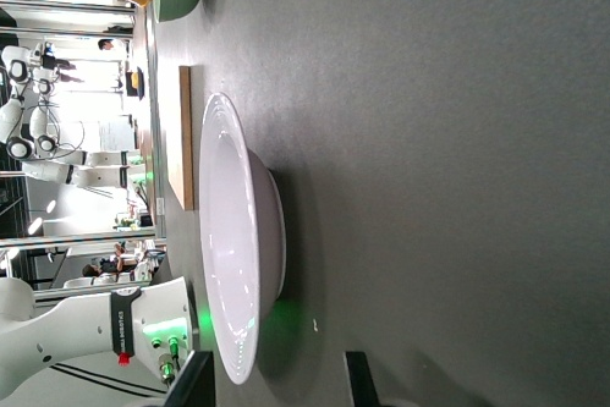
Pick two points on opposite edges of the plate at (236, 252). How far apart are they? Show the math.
Actual size ≈ 16.4 cm
Edge pixels: (232, 103), (252, 366)
Size in pixels = sqrt((252 - 232)^2 + (366 - 103)^2) = 264 px
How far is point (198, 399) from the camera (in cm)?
14.7
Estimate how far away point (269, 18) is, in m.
0.332
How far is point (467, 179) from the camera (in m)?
0.150
